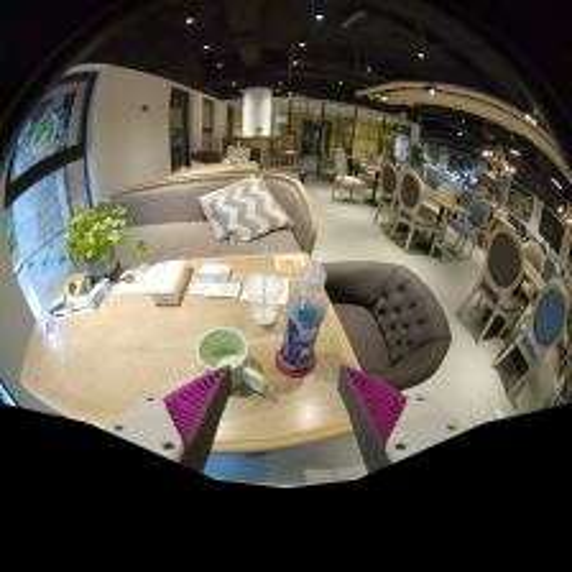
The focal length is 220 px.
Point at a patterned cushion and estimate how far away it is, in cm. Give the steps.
Pixel: (246, 208)
Endpoints: (224, 227), (274, 200)
Size in pixels = √((274 - 224)² + (227 - 200)²) = 57 px
True size ≈ 36.0 cm
Depth = focal length · true size / size in pixels = 220 · 36.0 / 57 = 138.9 cm
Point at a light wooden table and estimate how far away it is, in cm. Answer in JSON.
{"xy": [128, 363], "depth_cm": 40.2}
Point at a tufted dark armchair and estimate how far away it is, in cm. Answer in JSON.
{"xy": [397, 312], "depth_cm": 83.8}
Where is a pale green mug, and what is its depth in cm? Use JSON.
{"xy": [228, 353], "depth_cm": 45.3}
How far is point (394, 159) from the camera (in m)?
5.49
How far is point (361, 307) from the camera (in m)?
1.02
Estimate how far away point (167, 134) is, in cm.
252.4
